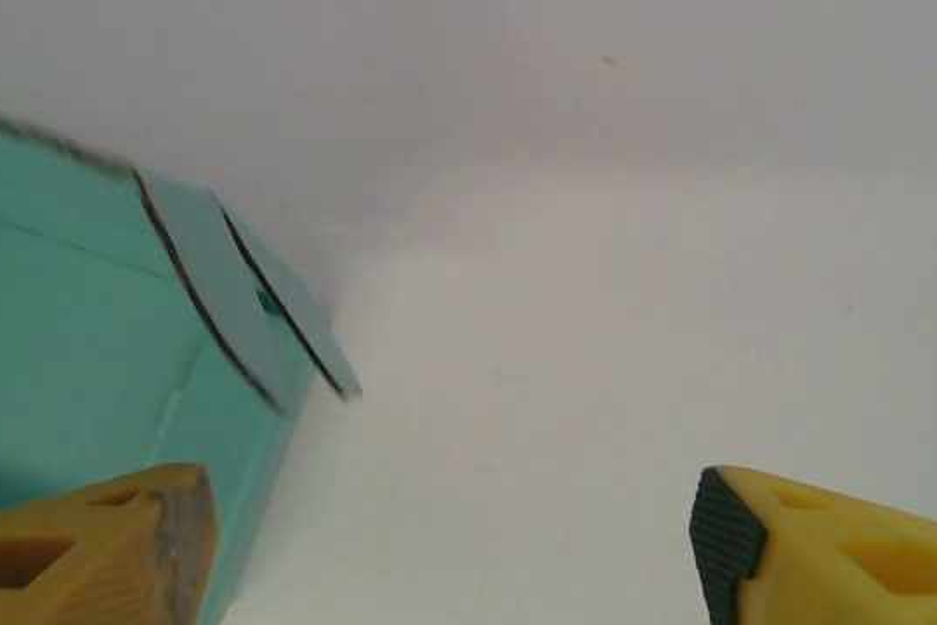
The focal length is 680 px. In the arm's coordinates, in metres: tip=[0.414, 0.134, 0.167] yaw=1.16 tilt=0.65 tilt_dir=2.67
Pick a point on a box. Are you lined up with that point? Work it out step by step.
Box: at (47, 353)
Going straight down, the gripper lands at: (437, 433)
Error right in the picture ≈ -0.136 m
Error up in the picture ≈ 0.028 m
Picture right, in the arm's axes = (cos(yaw), sin(yaw)) = (cos(1.16), sin(1.16)) = (0.399, 0.917)
Picture up, in the arm's axes = (-sin(yaw), cos(yaw)) = (-0.917, 0.399)
Move = error right · picture right + error up · picture up = -0.136 · (0.399, 0.917) + 0.028 · (-0.917, 0.399) = (-0.080, -0.114) m
New position = tip + move = (0.414, 0.134) + (-0.080, -0.114) = (0.334, 0.020) m
Distance to move = √((-0.080)² + (-0.114)²) = 0.139 m
Lined up (within 0.02 m)? 0.139 ≥ 0.02, so no
